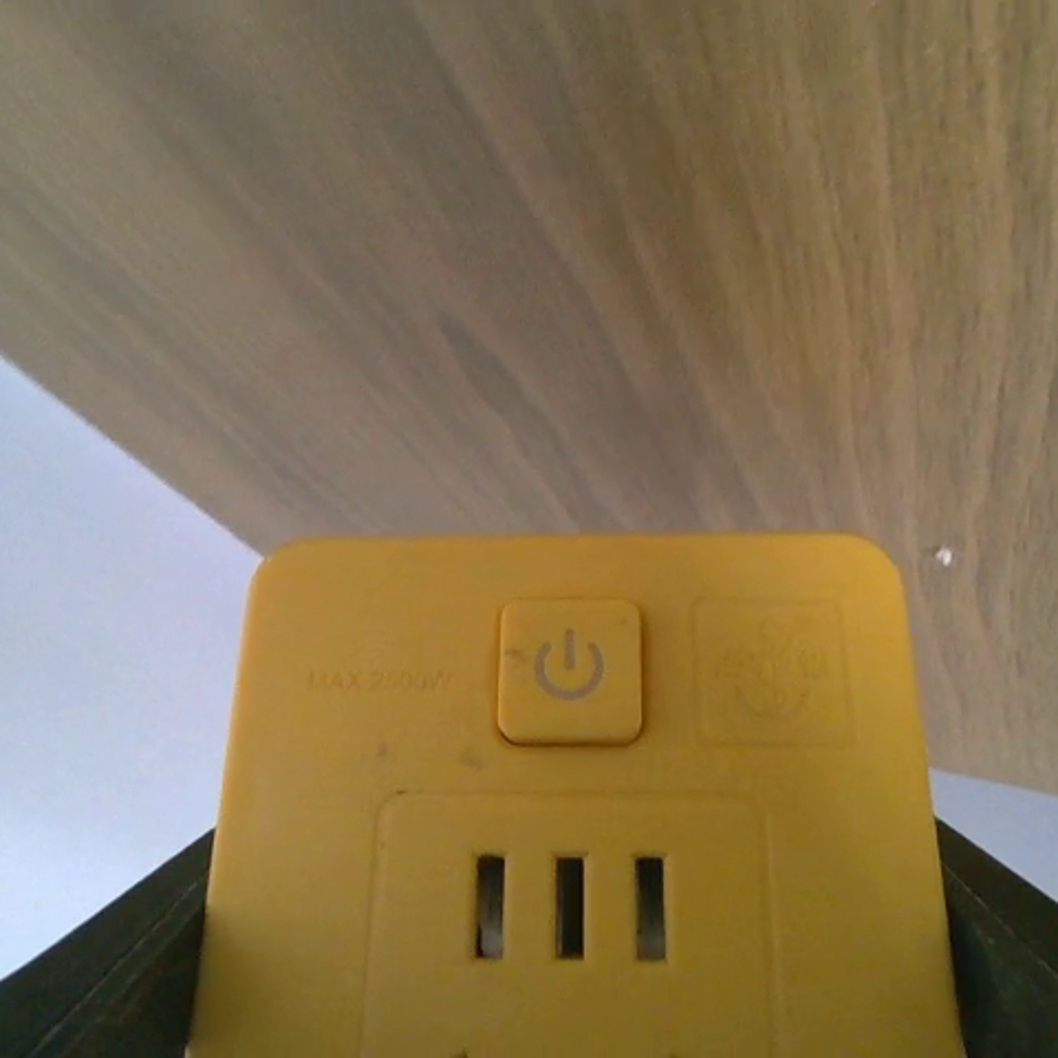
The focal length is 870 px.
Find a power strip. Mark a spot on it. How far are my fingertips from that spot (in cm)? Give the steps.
Where the fingertips would meet: at (578, 848), depth ≈ 9.5 cm
Power strip: at (571, 794), depth ≈ 6.9 cm
Ahead = object depth - fingertip depth = 6.9 - 9.5 = -2.6 cm
Right of the fingertips ≈ -0.1 cm
Down from the fingertips ≈ -1.4 cm
Distance = √(ahead² + right² + down²) = √((-2.6)² + (-0.1)² + (-1.4)²) = 3.0 cm
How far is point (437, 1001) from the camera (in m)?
0.06
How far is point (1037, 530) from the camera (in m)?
0.12
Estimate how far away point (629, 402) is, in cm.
12.4
